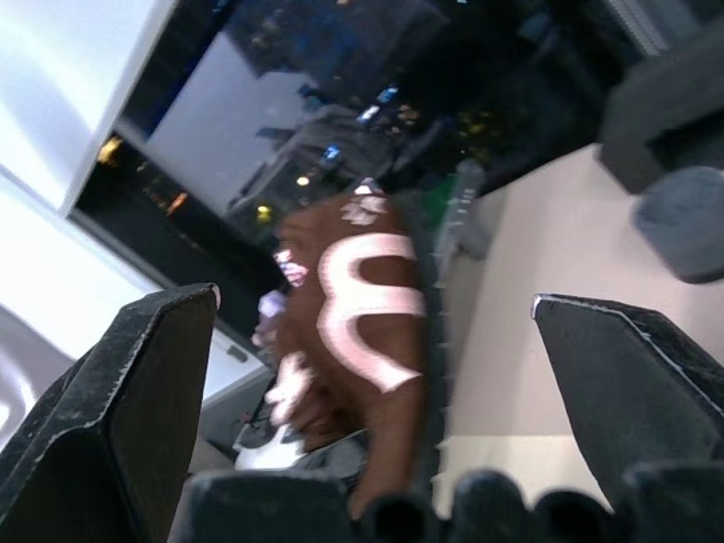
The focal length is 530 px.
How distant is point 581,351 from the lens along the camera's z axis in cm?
8.9

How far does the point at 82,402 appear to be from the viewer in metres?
0.059

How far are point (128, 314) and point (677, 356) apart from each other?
0.075 metres

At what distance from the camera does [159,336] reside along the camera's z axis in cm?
7.1

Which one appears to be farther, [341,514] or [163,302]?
[163,302]

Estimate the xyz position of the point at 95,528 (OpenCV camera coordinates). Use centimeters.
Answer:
(-3.2, 3.1, 6.0)

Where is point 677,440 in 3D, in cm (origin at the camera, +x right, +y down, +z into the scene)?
(4.0, 2.1, 6.7)

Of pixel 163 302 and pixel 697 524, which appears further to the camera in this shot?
pixel 163 302

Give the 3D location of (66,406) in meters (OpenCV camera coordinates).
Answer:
(-0.034, 0.016, 0.058)

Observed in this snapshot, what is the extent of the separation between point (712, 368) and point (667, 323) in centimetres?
1.0

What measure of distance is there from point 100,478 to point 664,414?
0.070 meters

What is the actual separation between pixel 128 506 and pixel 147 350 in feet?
0.062

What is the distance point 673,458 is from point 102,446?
6.9 centimetres

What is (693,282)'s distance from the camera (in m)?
0.367

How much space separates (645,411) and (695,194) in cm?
36.2

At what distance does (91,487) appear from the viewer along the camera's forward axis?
0.192 ft

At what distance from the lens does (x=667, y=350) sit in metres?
0.071

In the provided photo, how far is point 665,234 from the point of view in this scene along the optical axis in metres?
0.363

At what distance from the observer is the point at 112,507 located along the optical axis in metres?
0.061

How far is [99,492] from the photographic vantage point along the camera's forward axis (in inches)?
2.33
